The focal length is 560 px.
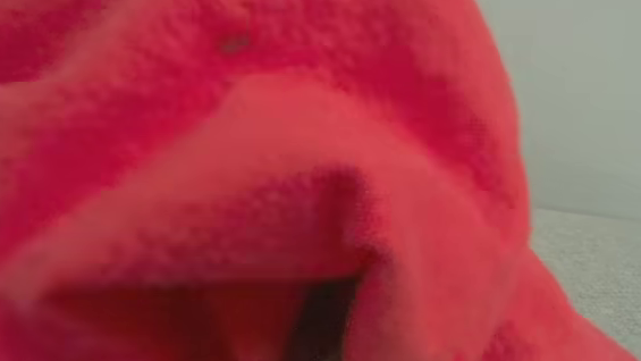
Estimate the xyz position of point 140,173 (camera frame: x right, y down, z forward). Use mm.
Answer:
(-22, -1, 70)

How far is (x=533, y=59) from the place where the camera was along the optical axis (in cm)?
58.2

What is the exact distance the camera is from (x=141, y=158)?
72 millimetres

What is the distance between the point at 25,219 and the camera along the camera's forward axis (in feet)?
0.23

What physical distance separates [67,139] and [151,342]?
0.03m

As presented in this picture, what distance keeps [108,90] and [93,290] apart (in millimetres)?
25

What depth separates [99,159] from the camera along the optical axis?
71 millimetres

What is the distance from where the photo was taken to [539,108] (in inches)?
25.20

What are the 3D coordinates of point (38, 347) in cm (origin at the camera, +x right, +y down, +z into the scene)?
(-3.5, 2.1, 7.0)

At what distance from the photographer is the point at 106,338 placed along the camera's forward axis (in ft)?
0.23

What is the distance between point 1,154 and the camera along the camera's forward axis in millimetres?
71

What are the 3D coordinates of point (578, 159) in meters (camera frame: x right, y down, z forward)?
(0.347, -0.028, 0.725)

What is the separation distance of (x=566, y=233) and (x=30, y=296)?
31.1 cm

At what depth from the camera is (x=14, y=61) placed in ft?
0.27

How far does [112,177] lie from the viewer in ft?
0.23
